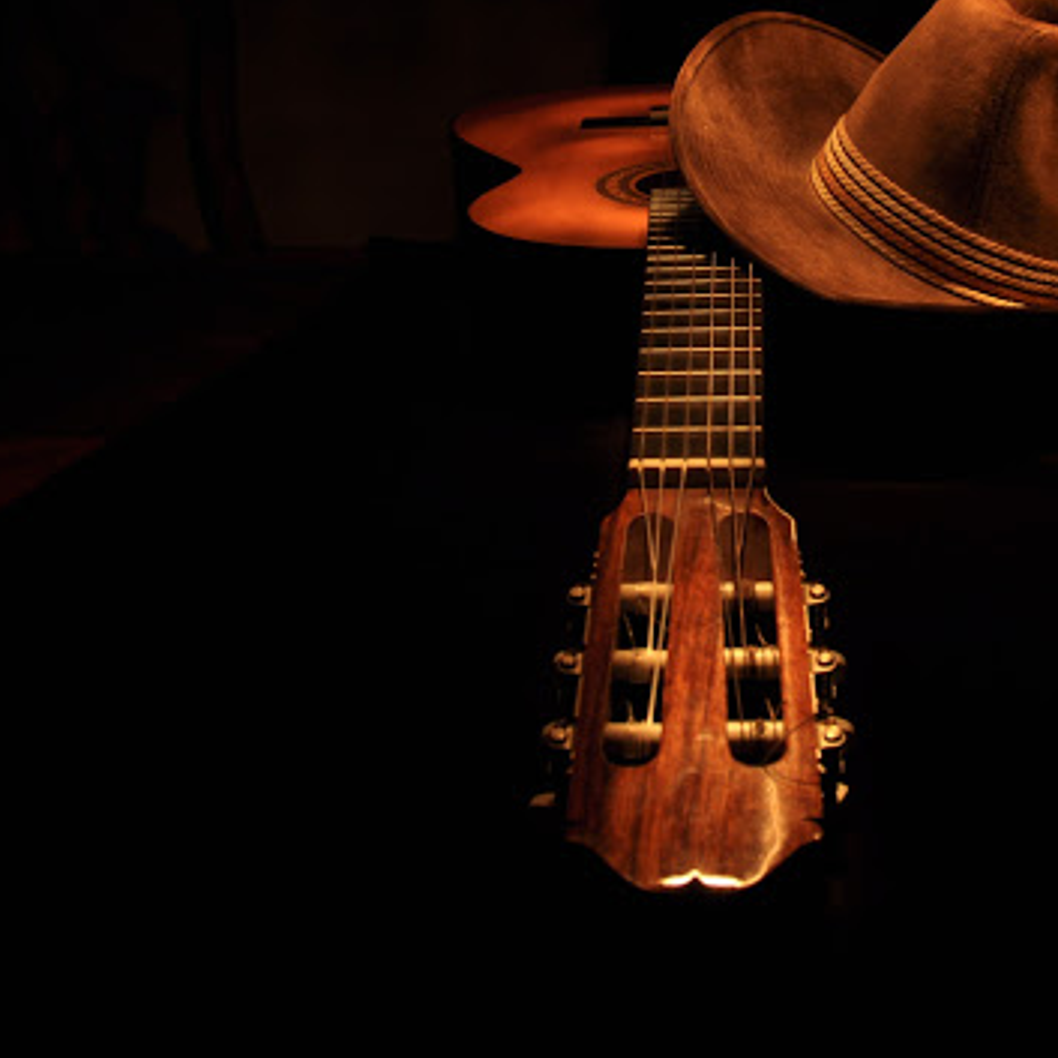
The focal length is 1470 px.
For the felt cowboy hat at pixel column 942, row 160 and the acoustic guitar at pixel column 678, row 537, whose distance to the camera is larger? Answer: felt cowboy hat
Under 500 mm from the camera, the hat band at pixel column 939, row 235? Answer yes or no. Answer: No.
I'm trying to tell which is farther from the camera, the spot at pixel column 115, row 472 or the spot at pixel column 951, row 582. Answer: spot at pixel column 115, row 472
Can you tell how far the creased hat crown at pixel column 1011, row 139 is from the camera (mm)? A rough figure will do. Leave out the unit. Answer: 798
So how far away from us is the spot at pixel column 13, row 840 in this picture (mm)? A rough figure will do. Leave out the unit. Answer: 661
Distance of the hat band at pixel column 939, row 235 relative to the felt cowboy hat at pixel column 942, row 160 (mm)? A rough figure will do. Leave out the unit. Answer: 41
